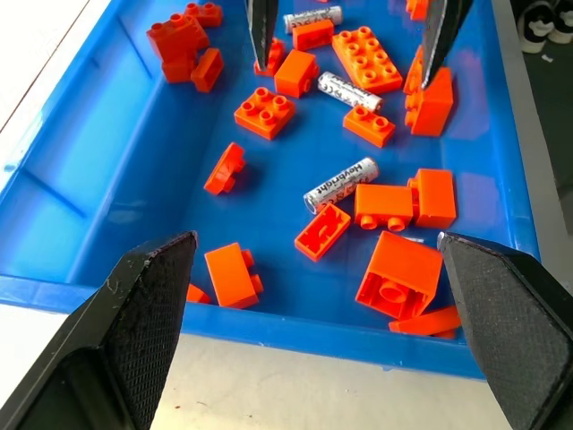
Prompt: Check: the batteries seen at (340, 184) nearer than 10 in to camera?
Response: yes

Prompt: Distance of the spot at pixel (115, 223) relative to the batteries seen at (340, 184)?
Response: approx. 5.1 in

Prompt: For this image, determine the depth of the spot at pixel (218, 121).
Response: approx. 9.4 in

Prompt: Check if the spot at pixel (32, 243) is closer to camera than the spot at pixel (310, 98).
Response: yes

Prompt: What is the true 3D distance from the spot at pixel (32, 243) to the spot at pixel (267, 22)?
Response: approx. 5.8 in

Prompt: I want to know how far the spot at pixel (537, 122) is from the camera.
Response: approx. 8.9 in

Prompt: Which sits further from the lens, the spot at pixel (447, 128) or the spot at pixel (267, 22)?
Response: the spot at pixel (447, 128)

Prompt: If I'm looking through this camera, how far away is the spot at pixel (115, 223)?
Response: approx. 8.0 in

